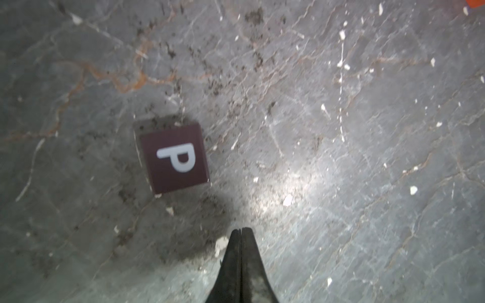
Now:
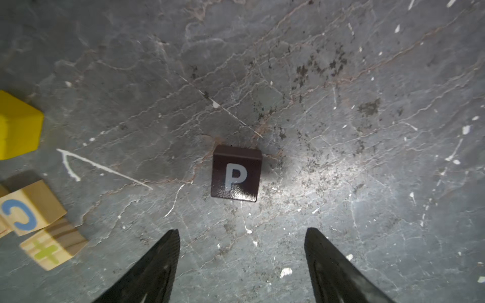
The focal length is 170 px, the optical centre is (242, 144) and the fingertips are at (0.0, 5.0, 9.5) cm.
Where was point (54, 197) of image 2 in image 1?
out of view
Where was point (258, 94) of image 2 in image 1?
[131, 5]
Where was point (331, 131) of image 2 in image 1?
[225, 44]
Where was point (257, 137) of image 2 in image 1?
[140, 58]
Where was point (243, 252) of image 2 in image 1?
[156, 230]
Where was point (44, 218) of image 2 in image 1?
out of view
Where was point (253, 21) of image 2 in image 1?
out of view
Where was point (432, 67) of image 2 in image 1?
out of view
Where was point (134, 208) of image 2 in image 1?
out of view
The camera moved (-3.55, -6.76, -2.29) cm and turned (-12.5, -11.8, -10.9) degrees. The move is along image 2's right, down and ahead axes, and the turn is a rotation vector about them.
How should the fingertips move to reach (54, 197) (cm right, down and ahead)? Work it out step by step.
In image 1: out of view, so can't triangulate
Depth: about 13.0 cm
Right of the camera: about -14.4 cm
Down from the camera: about 3.8 cm
Offset = (right, down, depth) - fingertips = (-14.4, 3.8, 13.0) - (0.0, 5.0, 9.5) = (-14.4, -1.2, 3.5) cm
Between the fingers? no
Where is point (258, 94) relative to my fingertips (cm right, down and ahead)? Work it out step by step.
In image 1: (131, 5)
Lens distortion: small
With the camera's turn undone = (131, 5) rotated by (12.5, 11.8, 10.9) degrees = (190, -70)
Disparity in y = -70 - 94 = -164 px
Pixels from centre = -70 - 144 = -214 px
Depth = (focal length * move down - pixels from centre * move ahead) / disparity = (170 * (-6.76) - (-214) * (-2.29)) / (-164) = (-1149.2 - 490.06) / (-164) = -1639.26 / (-164) = 10.0 cm
Right of the camera: about 1.0 cm
Down from the camera: about -2.7 cm
Offset = (right, down, depth) - fingertips = (1.0, -2.7, 10.0) - (0.0, 5.0, 9.5) = (1.0, -7.7, 0.5) cm
Between the fingers? no
